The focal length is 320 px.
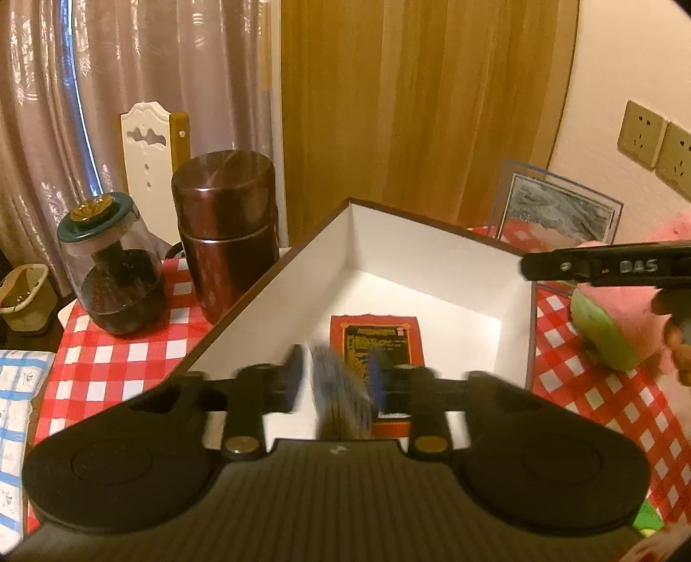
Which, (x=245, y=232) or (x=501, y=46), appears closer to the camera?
(x=245, y=232)

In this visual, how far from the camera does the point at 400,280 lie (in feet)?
1.444

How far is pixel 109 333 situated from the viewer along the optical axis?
0.334 meters

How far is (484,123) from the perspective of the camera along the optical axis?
43.2cm

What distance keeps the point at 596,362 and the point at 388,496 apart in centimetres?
46.5

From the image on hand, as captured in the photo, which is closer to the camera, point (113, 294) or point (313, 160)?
point (113, 294)

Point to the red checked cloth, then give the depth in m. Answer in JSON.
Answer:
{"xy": [130, 355], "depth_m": 0.330}

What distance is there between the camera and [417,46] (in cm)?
34.1

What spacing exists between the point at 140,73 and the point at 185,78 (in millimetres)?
182

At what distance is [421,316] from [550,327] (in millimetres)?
201

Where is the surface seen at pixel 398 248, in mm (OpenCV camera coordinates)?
(78, -33, 410)

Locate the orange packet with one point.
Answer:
(376,342)

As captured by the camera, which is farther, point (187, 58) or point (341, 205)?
point (187, 58)

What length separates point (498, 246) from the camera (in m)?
0.341

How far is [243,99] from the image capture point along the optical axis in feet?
3.447

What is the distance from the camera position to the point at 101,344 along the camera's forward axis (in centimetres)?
33.3

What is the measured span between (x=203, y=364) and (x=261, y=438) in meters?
0.190

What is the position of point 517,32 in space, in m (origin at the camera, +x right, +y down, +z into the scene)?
(0.276, -0.370, 0.330)

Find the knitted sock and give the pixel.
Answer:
(341,398)

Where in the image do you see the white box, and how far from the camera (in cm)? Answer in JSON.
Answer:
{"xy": [432, 268], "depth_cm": 40.1}

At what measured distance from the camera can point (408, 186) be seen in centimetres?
48.6
